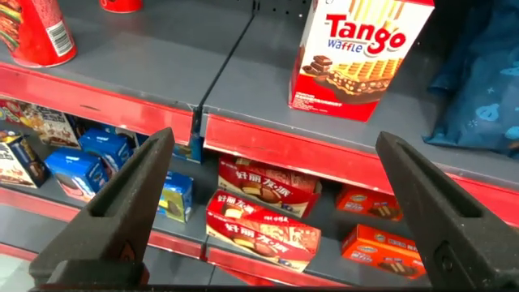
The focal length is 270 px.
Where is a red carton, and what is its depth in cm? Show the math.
Location: (260, 230)
Endpoints: (207, 209), (315, 254)
Span in the image = √((315 - 207)² + (254 - 209)²) = 117 px
Physical span ≈ 23.6 cm
Depth = focal length × physical span / span in the image = 270 × 23.6 / 117 = 54.5 cm
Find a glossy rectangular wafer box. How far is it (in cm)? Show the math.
Location: (285, 189)
Endpoints: (219, 167), (316, 199)
Span in the image = √((316 - 219)² + (199 - 167)²) = 102 px
Physical span ≈ 25.1 cm
Depth = focal length × physical span / span in the image = 270 × 25.1 / 102 = 66.4 cm
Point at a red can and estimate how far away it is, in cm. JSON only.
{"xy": [35, 32], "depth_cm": 30.3}
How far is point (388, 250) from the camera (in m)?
0.560
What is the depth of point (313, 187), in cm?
61.4
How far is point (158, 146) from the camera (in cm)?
10.5
